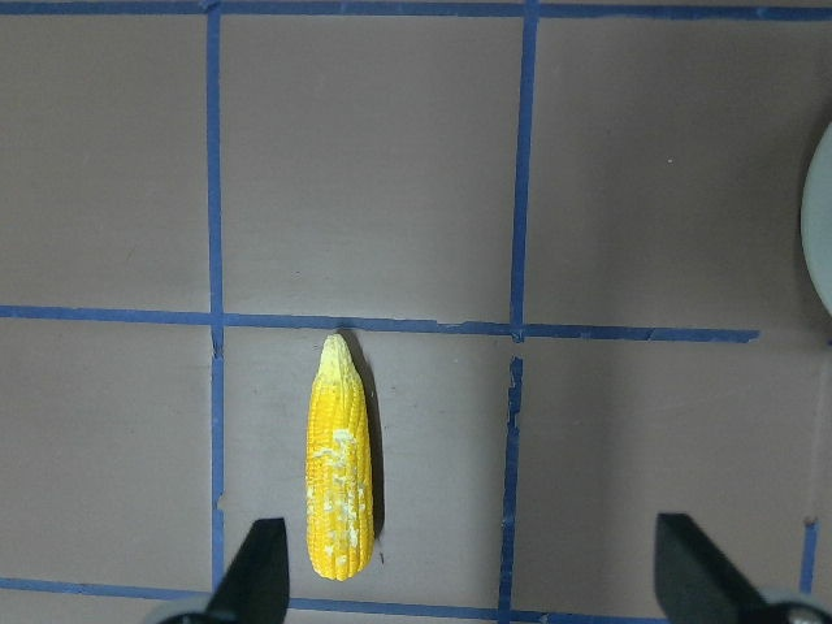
end effector approach distance the corn	11 inches
the corn L/R of the jaws	Left
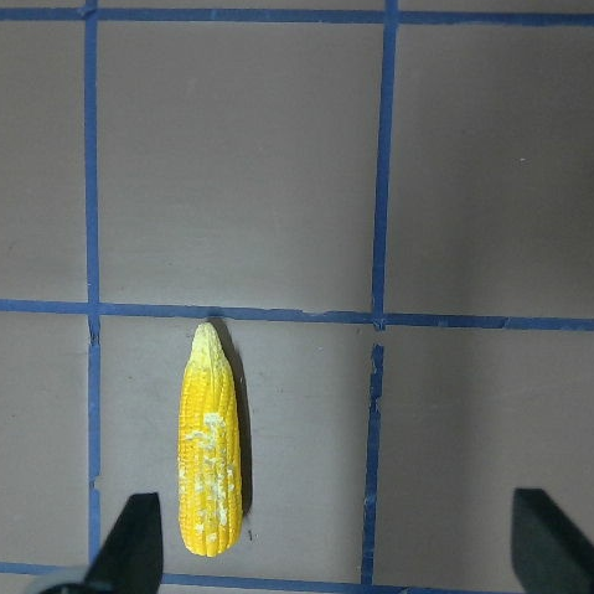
end effector approach distance the corn	11 inches
the corn L/R of the jaws	Left
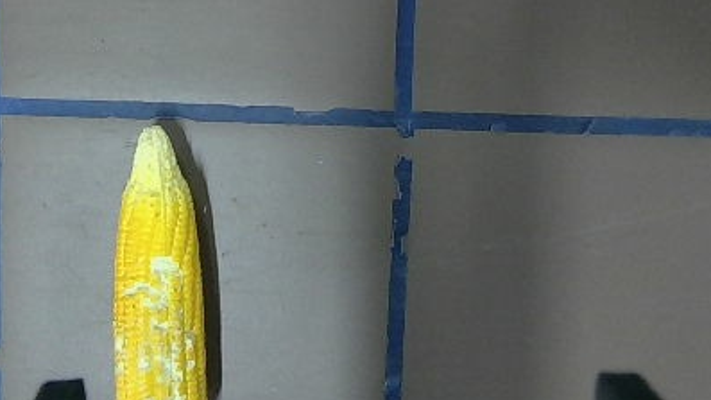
end effector approach distance the corn	11 inches
the corn L/R of the jaws	Left
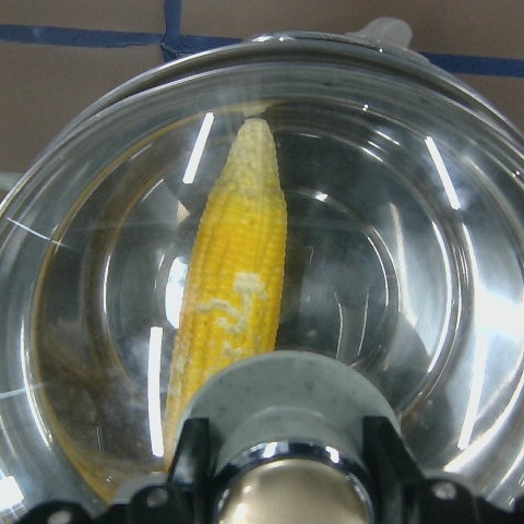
end effector approach distance the corn	3 inches
the corn L/R of the jaws	Left
